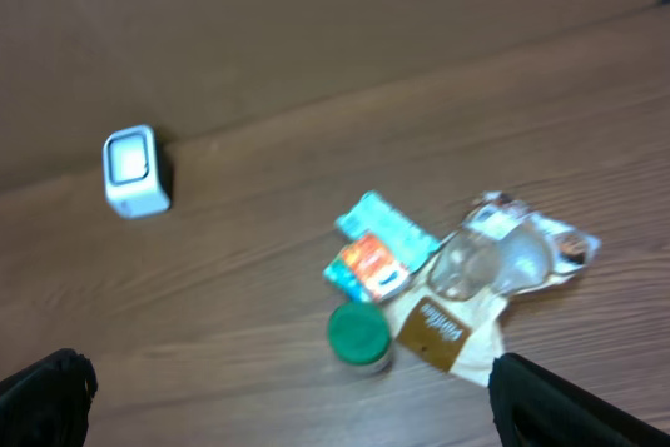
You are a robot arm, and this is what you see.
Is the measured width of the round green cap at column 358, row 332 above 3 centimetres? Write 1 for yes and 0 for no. 1
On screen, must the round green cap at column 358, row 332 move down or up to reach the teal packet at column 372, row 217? up
